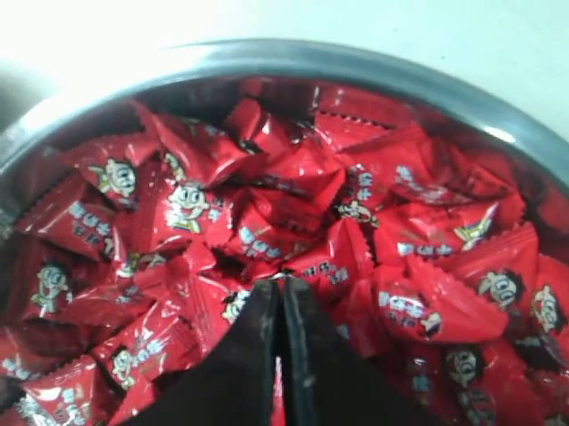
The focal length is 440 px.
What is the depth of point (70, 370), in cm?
15.1
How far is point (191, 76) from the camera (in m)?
0.11
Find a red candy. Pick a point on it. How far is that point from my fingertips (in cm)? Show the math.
Where the fingertips would meet: pixel (280, 310), depth: about 12.0 cm
Red candy: pixel (72, 217), depth: about 13.8 cm
Forward = object depth - fingertip depth = 13.8 - 12.0 = 1.8 cm
Right of the fingertips: about -6.5 cm
Down from the fingertips: about -2.5 cm
Straight-line distance = sqrt(forward^2 + right^2 + down^2) = sqrt(1.8^2 + (-6.5)^2 + (-2.5)^2) = 7.2 cm
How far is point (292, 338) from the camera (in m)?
0.09
